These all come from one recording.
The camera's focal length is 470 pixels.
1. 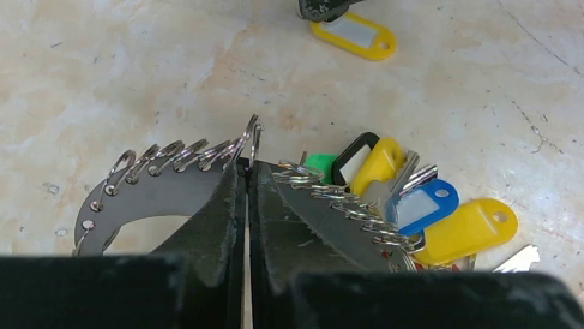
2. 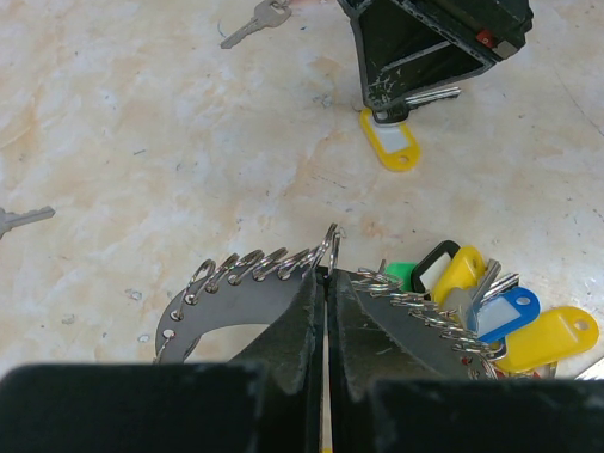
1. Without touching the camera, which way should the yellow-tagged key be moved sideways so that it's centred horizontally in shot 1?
left
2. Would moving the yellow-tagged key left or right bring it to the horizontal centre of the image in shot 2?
left
